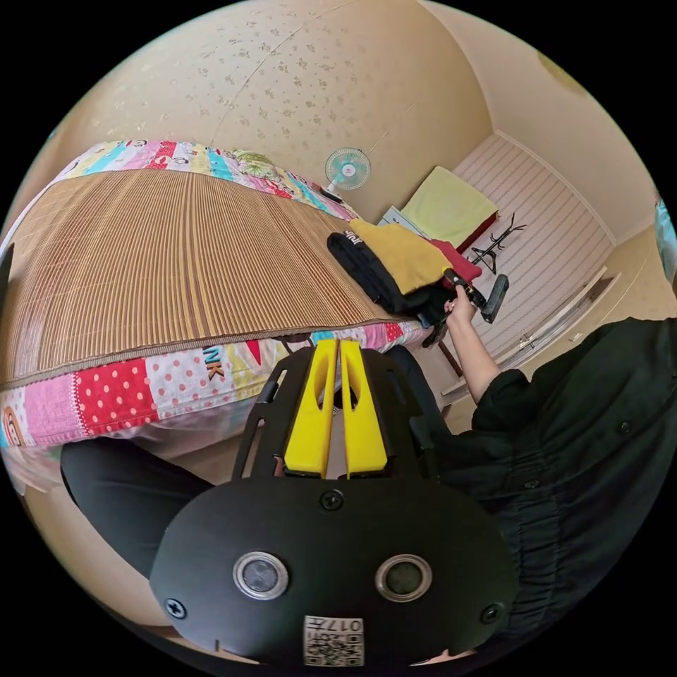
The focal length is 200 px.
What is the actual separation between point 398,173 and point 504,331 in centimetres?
259.2

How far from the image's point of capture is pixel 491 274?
218.3 cm

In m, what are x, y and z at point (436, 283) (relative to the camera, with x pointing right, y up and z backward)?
(0.403, 0.268, -0.773)

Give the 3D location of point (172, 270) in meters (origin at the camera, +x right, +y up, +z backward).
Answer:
(-0.361, 0.160, -0.312)

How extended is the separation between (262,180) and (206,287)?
1.216 meters

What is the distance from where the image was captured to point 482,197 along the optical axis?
177.9 cm

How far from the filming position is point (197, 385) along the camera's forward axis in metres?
0.263

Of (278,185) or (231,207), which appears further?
(278,185)

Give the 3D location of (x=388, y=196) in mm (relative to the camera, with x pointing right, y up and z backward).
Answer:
(655, 2115, -2315)

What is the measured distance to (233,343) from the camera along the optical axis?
32.8cm

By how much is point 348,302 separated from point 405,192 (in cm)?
286.1

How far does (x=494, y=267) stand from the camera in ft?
6.833

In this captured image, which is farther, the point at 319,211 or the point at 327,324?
the point at 319,211

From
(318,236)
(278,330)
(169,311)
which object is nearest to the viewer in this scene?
(169,311)

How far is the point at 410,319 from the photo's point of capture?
0.898 m

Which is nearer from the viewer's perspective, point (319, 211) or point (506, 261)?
point (319, 211)

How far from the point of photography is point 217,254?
0.421 metres

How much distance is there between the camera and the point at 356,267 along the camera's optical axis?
78.2 cm

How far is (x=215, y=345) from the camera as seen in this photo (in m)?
0.302

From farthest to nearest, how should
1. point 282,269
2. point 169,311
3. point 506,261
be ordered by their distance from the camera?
point 506,261
point 282,269
point 169,311

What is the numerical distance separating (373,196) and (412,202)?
63.9cm

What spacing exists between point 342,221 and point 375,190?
1513mm

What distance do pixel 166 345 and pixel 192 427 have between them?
0.169 metres
